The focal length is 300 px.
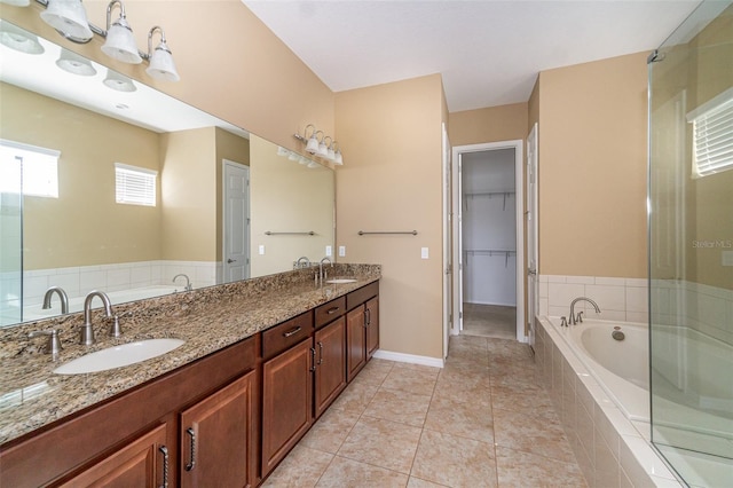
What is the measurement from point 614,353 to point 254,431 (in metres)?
2.66

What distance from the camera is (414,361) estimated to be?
2.93m

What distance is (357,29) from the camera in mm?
2248

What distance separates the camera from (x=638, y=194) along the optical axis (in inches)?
101

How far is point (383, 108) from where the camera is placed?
3.03 metres

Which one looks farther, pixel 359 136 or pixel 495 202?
pixel 495 202

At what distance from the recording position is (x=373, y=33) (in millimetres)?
2297

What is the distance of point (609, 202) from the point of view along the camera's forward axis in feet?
8.65

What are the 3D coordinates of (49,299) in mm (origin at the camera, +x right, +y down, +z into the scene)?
(-1183, 208, 1104)

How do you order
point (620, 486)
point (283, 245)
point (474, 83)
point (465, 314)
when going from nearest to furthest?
point (620, 486), point (283, 245), point (474, 83), point (465, 314)

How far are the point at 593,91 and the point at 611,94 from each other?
14cm

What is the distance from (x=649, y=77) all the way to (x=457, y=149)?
210 cm

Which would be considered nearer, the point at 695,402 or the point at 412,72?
the point at 695,402

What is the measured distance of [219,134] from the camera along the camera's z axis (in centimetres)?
184

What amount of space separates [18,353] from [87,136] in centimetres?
85

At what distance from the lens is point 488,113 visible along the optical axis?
3.61 m

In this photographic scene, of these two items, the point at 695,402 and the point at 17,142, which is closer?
the point at 17,142

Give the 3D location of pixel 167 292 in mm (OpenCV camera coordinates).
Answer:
(-1021, 250, 1520)

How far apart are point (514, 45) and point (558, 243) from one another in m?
1.78

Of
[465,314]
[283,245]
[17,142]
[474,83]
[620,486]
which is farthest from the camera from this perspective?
[465,314]

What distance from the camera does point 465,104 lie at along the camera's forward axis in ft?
11.6

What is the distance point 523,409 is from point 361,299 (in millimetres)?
1458

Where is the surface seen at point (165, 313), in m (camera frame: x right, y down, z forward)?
(-1.00, 0.35, 1.47)
